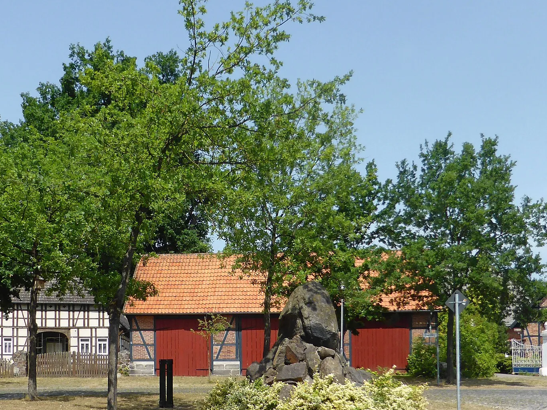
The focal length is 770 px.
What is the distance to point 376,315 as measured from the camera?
34750 millimetres

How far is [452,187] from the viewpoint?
29.5 meters

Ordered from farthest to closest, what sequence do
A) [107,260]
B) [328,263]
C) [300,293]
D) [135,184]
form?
[107,260]
[328,263]
[300,293]
[135,184]

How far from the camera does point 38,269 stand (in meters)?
21.9

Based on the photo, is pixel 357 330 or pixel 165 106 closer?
pixel 165 106

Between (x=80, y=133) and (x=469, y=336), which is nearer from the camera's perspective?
(x=80, y=133)

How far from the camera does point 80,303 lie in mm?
41820

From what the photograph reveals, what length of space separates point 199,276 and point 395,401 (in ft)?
80.3

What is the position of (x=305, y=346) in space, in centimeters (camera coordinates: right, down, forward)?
(67, 298, 1621)

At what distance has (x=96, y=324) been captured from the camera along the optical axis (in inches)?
1656

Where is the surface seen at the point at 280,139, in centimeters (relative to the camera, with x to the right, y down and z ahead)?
(16, -142, 1665)

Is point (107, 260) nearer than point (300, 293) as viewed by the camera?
No

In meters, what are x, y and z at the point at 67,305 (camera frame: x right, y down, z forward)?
(-11.30, 5.53, 41.73)

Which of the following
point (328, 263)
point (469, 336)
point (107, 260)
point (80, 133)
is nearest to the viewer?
point (80, 133)

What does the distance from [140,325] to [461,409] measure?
68.6ft

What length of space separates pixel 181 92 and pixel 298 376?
6097 millimetres

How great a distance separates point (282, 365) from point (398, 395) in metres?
2.48

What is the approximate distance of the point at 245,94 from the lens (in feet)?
48.1

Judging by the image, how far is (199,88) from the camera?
48.4 feet

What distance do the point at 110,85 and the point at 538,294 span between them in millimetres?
19512

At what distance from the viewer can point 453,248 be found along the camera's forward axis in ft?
93.4

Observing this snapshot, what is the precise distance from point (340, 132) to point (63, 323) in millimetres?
21219

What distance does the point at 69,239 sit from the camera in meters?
20.5
